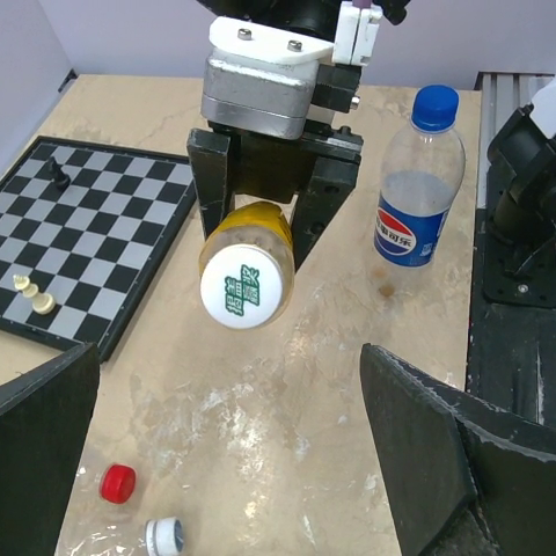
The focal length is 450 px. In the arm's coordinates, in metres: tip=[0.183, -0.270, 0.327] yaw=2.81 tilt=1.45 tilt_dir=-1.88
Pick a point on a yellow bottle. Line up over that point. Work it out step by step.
Yellow bottle: at (247, 260)
Going straight down, the gripper lands at: (304, 506)
Error right in the image ≈ 0.008 m, after correcting for the viewing angle (in raw pixels, the point is left of the landing spot)
Error up in the image ≈ 0.032 m
Image right, in the arm's axes = (cos(yaw), sin(yaw)) = (cos(2.81), sin(2.81)) = (-0.946, 0.326)
Image up, in the arm's axes = (-sin(yaw), cos(yaw)) = (-0.326, -0.946)
Move = error right · image right + error up · image up = 0.008 · (-0.946, 0.326) + 0.032 · (-0.326, -0.946) = (-0.018, -0.028) m
Target = tip + move = (0.183, -0.270) + (-0.018, -0.028) = (0.165, -0.298) m
Distance to move = √((-0.018)² + (-0.028)²) = 0.033 m
Already lined up (within 0.02 m)? 0.033 ≥ 0.02, so no
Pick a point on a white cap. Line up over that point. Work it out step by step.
White cap: at (241, 286)
Going straight down, the gripper lands at: (304, 506)
Error right in the image ≈ 0.004 m
Error up in the image ≈ 0.025 m
Image right, in the arm's axes = (cos(yaw), sin(yaw)) = (cos(2.81), sin(2.81)) = (-0.946, 0.326)
Image up, in the arm's axes = (-sin(yaw), cos(yaw)) = (-0.326, -0.946)
Move = error right · image right + error up · image up = 0.004 · (-0.946, 0.326) + 0.025 · (-0.326, -0.946) = (-0.012, -0.022) m
Target = tip + move = (0.183, -0.270) + (-0.012, -0.022) = (0.171, -0.292) m
Distance to move = √((-0.012)² + (-0.022)²) = 0.025 m
Already lined up (within 0.02 m)? 0.025 ≥ 0.02, so no
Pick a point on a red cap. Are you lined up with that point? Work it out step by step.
Red cap: at (118, 483)
Going straight down, the gripper lands at: (304, 506)
Error right in the image ≈ -0.159 m
Error up in the image ≈ 0.017 m
Image right, in the arm's axes = (cos(yaw), sin(yaw)) = (cos(2.81), sin(2.81)) = (-0.946, 0.326)
Image up, in the arm's axes = (-sin(yaw), cos(yaw)) = (-0.326, -0.946)
Move = error right · image right + error up · image up = -0.159 · (-0.946, 0.326) + 0.017 · (-0.326, -0.946) = (0.145, -0.068) m
Target = tip + move = (0.183, -0.270) + (0.145, -0.068) = (0.328, -0.338) m
Distance to move = √(0.145² + (-0.068)²) = 0.160 m
Lined up (within 0.02 m)? 0.160 ≥ 0.02, so no
